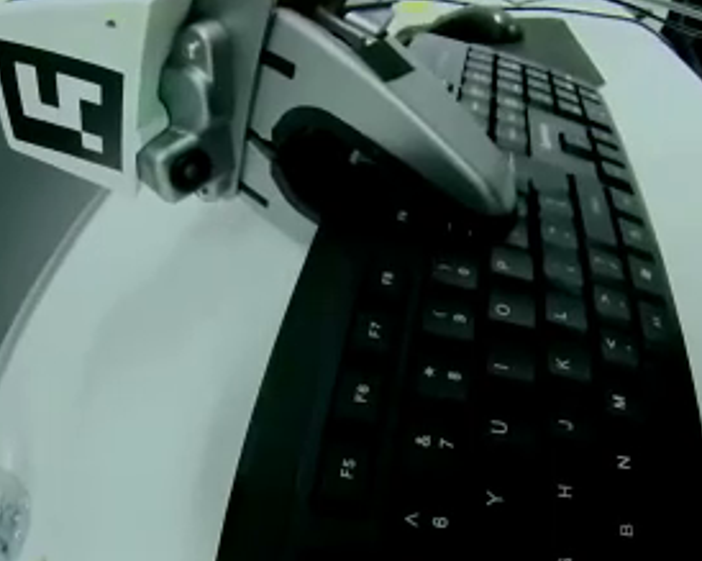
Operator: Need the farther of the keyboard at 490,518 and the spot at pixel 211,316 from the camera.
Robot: The spot at pixel 211,316.
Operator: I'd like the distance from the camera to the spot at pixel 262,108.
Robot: 15.2 centimetres.
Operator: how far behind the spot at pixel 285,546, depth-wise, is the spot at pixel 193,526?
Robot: 5.6 centimetres.
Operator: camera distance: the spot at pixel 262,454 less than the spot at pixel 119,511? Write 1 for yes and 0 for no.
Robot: 1
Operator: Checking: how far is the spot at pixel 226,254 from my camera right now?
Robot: 25.7 centimetres.
